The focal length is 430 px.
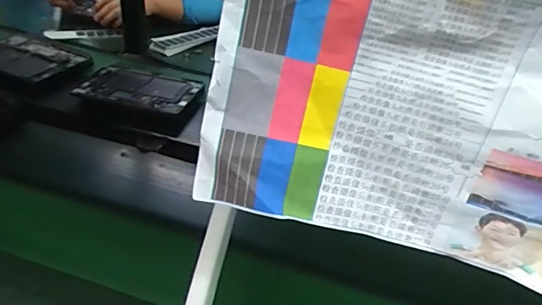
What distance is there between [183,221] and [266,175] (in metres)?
0.395

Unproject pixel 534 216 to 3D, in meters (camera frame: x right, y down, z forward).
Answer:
(0.187, 0.045, 0.306)

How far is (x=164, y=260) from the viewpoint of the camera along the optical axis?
0.616m

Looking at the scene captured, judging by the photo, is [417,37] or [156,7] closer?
[417,37]

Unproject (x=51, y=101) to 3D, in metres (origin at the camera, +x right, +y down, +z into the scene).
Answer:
(-0.451, -0.105, 0.888)

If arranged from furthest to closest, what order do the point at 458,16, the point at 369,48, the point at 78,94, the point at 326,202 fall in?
the point at 78,94 → the point at 326,202 → the point at 369,48 → the point at 458,16

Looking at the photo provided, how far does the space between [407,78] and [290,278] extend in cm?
42.3

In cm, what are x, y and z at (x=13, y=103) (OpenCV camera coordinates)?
(-51.8, -9.9, 87.2)

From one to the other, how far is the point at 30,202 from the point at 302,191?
54.7 cm

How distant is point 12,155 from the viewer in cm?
78.9

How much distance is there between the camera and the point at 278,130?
322 mm

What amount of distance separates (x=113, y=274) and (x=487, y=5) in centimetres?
54.8

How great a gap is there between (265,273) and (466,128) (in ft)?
1.351

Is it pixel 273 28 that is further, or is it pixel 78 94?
pixel 78 94

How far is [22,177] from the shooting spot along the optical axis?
742mm

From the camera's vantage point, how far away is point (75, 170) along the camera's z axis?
0.766 metres

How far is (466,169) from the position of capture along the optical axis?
1.008 feet

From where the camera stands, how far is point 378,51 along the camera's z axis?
29.6 cm

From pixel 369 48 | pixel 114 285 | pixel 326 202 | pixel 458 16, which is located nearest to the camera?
pixel 458 16

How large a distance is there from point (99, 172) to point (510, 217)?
2.162ft

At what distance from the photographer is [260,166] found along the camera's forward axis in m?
0.322

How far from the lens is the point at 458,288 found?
705 millimetres

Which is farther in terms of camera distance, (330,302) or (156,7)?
(156,7)
